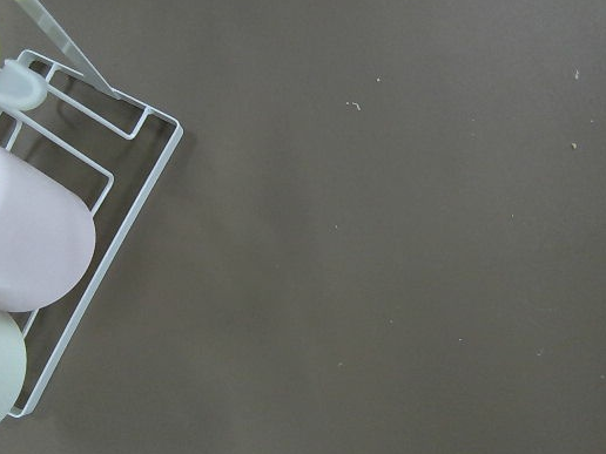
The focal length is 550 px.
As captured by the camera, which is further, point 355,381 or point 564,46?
point 564,46

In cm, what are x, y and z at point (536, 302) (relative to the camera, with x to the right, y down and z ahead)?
(16.0, 5.2, 37.8)

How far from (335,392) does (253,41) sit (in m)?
0.260

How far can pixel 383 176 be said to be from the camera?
0.392 meters

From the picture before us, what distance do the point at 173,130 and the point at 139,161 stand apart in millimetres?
33

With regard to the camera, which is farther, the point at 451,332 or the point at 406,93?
the point at 406,93

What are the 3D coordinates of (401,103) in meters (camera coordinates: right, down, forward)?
(0.071, -0.090, 0.402)

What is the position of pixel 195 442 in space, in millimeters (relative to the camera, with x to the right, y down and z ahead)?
(-71, 143, 358)

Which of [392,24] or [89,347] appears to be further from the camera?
[392,24]

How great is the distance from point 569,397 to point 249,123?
0.289 m

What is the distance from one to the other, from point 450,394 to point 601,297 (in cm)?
12.5

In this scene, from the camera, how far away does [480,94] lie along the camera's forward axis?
404 millimetres

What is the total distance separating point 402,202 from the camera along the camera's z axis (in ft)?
1.276

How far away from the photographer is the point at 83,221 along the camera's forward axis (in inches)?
11.58

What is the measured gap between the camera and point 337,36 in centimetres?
41.1

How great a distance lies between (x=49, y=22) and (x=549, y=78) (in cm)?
33.8

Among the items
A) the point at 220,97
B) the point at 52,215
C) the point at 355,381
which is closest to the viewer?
the point at 52,215

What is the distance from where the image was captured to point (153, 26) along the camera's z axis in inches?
16.15

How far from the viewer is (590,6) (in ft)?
1.372

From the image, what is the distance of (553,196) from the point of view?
39.1 centimetres

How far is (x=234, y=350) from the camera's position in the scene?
1.211 feet

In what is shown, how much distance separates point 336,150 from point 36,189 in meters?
0.207

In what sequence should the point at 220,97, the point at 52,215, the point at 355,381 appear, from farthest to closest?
the point at 220,97
the point at 355,381
the point at 52,215
